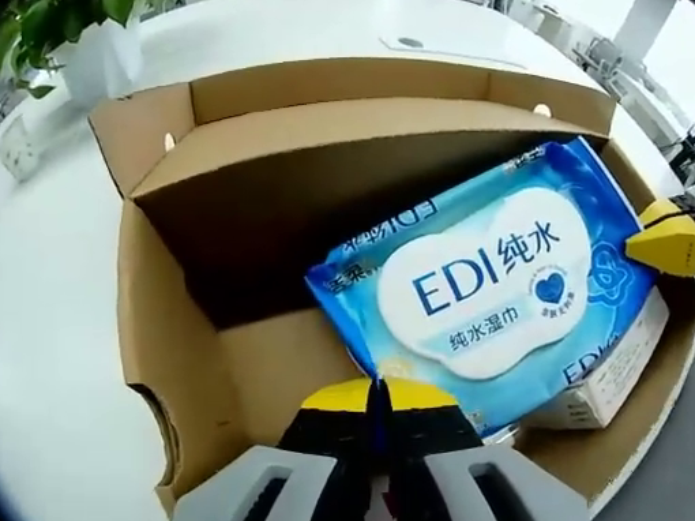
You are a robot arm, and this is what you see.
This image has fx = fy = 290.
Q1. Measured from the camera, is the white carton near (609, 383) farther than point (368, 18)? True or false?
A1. false

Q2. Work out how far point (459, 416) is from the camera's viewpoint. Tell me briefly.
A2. About 7.6 centimeters.

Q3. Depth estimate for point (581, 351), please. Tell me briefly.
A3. Roughly 9.9 centimeters from the viewpoint.

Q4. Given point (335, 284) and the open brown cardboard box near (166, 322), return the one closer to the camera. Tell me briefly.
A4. The open brown cardboard box near (166, 322) is closest.

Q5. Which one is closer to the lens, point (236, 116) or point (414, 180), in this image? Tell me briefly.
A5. Point (414, 180), by the look of it.

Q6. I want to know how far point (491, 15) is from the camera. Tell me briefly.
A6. Approximately 60.4 centimeters.

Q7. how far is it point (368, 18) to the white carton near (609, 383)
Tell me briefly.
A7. roughly 60.4 centimeters

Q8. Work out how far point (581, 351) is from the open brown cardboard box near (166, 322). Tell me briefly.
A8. ~17.4 centimeters

